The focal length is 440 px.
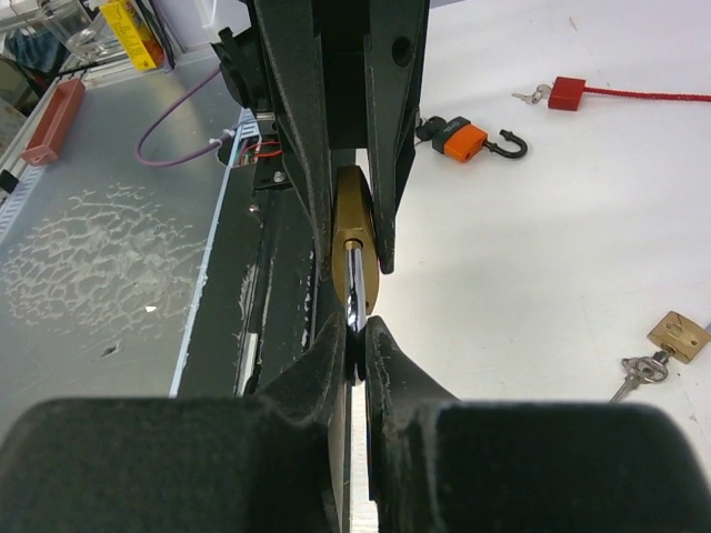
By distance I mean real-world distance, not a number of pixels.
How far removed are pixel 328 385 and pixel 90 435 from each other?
2.16 inches

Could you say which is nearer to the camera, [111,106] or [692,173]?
[692,173]

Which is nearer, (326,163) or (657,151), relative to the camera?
(326,163)

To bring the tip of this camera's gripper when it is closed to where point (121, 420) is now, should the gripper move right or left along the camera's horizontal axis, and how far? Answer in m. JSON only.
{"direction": "left", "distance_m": 0.018}

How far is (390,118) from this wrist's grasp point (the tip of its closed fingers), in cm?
7.6

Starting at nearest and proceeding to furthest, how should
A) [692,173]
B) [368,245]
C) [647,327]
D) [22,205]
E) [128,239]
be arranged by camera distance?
[368,245] → [647,327] → [692,173] → [128,239] → [22,205]

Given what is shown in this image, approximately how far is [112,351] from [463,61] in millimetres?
540

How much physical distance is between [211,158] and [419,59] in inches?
18.69

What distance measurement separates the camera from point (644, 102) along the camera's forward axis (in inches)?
17.67

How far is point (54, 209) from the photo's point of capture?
1.994 ft

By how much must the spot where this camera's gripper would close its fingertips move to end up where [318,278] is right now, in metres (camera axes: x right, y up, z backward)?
(-0.040, 0.012, -0.286)

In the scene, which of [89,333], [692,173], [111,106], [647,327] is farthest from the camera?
[111,106]

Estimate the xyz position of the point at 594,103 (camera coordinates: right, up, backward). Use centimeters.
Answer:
(25.4, 18.1, -46.5)

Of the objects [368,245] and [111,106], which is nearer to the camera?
[368,245]

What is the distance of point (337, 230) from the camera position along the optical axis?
0.501 feet

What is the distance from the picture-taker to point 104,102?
29.57 inches

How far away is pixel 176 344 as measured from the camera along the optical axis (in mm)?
424

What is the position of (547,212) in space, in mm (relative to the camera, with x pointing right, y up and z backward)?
(175, 55, -405)

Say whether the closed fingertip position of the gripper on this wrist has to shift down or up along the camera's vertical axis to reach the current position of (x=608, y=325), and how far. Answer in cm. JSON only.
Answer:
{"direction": "down", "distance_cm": 2.4}

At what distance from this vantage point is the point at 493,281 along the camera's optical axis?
380 mm

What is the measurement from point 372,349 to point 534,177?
0.38 metres

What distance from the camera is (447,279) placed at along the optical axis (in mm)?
393

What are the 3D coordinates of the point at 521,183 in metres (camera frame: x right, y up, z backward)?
(0.161, 0.087, -0.430)

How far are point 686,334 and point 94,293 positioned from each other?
1.856ft

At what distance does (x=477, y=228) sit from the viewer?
0.41 m

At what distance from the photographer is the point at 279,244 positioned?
46.4 centimetres

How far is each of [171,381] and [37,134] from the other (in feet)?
1.84
